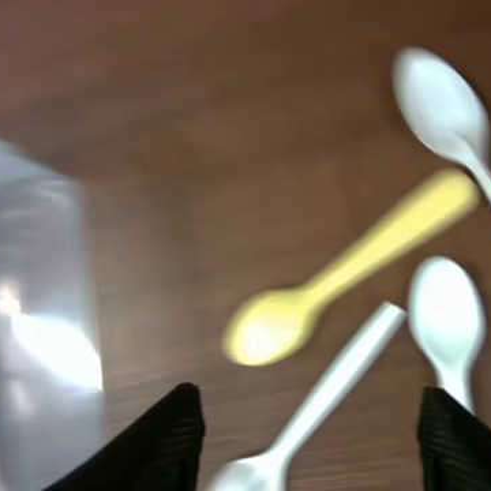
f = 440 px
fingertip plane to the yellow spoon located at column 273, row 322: 125 mm
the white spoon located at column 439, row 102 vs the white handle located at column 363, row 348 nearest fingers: the white handle
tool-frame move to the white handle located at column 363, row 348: 28 mm right / 77 mm down / 120 mm forward
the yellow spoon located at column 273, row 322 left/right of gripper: left
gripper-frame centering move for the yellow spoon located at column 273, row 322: 20 mm left / 64 mm down
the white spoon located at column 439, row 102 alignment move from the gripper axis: 69 mm right / 42 mm up
